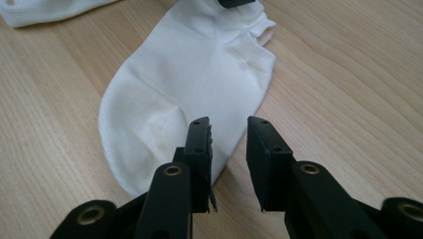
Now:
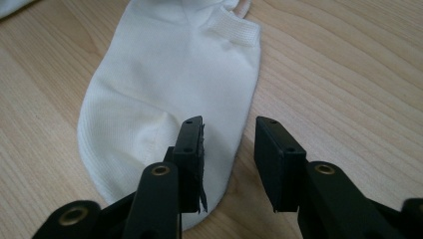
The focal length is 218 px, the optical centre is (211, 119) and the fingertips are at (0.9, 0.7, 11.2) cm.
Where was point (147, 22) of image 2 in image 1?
[181, 28]
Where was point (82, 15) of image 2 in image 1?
[137, 24]
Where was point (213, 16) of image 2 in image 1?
[239, 38]
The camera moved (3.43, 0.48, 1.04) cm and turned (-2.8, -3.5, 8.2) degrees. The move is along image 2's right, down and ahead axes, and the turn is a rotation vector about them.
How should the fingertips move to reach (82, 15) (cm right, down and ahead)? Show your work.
Match in image 1: (137, 24)
Lens distortion: small
Without the rotation = (137, 24) rotated by (2.8, 3.5, -8.2) degrees = (137, 24)
Shift in x = 137 - 82 = 55 px
Pixels from centre = 137 - 211 = -74 px
Depth = (focal length · move right - pixels from centre · move ahead) / shift = (218 · 3.43 - (-74) · 1.04) / 55 = (747.74 - (-76.96)) / 55 = 824.7 / 55 = 15.0 cm
Right of the camera ≈ -9.0 cm
Down from the camera ≈ -7.3 cm
Offset = (right, down, depth) - fingertips = (-9.0, -7.3, 15.0) - (0.9, 0.7, 11.2) = (-9.9, -8.0, 3.8) cm
If I closed now, would that point be between the fingertips? no
